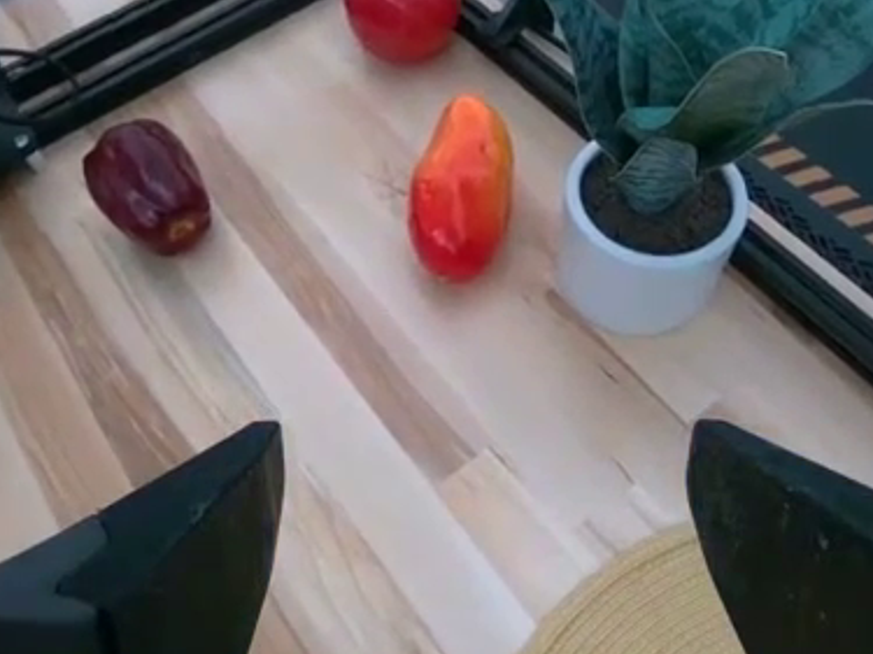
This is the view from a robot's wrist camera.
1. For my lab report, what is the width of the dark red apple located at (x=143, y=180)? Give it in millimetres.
85 millimetres.
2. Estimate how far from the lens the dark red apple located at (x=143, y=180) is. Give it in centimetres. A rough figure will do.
46 centimetres.
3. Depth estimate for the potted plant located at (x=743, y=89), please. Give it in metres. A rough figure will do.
0.26 metres.
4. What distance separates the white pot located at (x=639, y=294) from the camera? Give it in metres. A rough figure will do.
0.40 metres.
